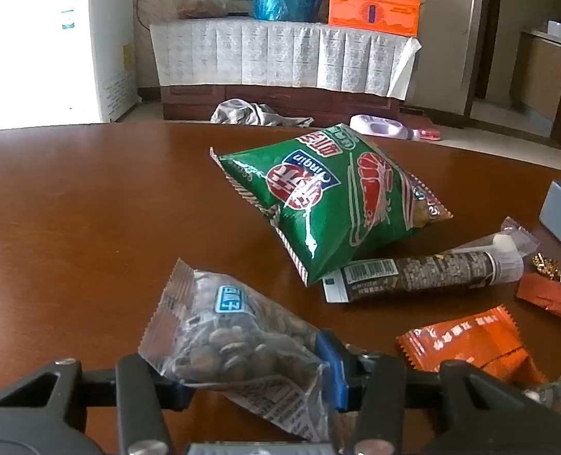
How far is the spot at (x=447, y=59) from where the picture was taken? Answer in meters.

Around 2.111 m.

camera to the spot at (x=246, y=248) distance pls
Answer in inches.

Around 10.3 in.

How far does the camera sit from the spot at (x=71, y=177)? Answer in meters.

Around 0.339 m.

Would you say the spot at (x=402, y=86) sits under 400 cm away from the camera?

Yes.

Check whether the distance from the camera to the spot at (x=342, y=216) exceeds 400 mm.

No.

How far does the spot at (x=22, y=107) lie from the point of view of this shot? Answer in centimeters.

Around 164.8 cm.

